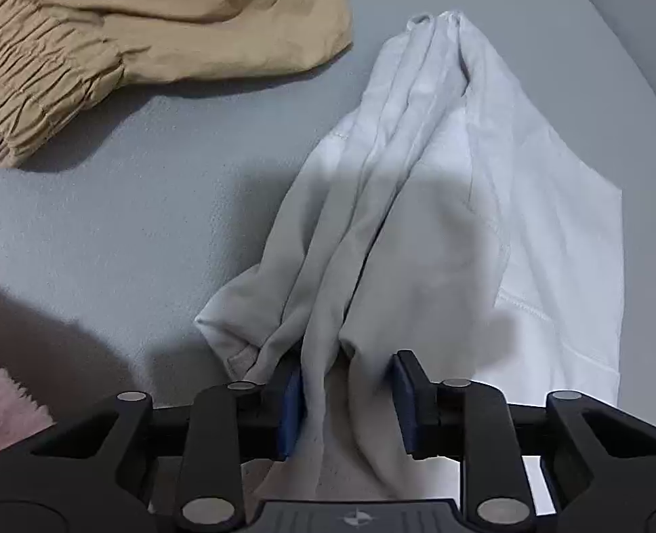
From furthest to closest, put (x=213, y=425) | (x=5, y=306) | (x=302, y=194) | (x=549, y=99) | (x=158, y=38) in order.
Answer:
(x=549, y=99) > (x=302, y=194) > (x=158, y=38) > (x=5, y=306) > (x=213, y=425)

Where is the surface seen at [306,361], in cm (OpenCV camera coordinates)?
(-0.6, 2.7, 14.2)

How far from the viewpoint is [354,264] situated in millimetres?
160

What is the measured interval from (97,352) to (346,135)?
0.119 metres

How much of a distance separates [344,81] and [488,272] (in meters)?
0.105

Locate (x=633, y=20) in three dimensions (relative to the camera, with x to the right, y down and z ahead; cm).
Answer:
(37.3, -30.0, 49.0)

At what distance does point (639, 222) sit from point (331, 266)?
385 mm

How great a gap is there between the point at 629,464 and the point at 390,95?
0.170 m

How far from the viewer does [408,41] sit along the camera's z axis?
21.6cm

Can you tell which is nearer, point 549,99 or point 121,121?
point 121,121

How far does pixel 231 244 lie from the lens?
0.166 meters

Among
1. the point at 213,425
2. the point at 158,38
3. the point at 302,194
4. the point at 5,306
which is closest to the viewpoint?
the point at 213,425

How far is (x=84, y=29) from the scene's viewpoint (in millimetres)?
129

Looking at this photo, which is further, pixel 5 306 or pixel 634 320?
pixel 634 320

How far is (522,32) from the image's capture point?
354mm

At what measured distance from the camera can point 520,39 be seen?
350 millimetres

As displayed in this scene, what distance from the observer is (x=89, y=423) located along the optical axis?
84 mm

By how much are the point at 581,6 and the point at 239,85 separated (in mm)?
461

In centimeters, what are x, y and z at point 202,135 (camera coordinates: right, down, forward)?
(-4.4, -4.5, 16.8)

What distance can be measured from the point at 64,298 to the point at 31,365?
0.072ft

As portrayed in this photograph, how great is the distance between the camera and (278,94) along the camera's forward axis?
7.50 inches

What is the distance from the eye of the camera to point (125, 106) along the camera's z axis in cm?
15.3
